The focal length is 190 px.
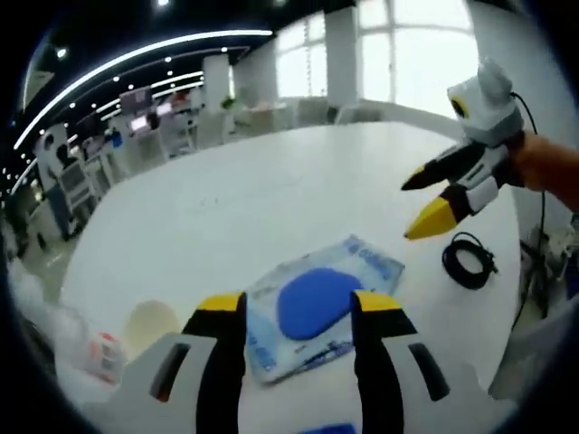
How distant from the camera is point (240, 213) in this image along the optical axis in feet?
1.23

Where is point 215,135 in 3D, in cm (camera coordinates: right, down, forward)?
(-91.7, -87.1, 190.4)

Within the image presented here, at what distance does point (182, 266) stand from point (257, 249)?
12.9cm

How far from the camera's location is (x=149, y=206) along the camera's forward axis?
16.74 inches

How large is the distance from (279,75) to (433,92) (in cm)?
328.4

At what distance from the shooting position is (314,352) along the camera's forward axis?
154mm

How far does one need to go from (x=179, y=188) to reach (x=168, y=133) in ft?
8.09

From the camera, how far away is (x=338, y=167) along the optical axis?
1.806ft

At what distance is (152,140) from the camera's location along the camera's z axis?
5.046 ft

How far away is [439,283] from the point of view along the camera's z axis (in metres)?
0.21

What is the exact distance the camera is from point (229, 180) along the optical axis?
0.52m

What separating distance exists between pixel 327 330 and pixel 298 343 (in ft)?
0.11

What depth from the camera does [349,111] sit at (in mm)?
1270

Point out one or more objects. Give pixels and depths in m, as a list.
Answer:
- white table (271, 181): 0.490 m

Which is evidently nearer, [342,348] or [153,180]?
[342,348]

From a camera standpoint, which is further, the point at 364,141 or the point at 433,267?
the point at 364,141

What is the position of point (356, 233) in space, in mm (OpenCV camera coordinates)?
(100, 36, 310)
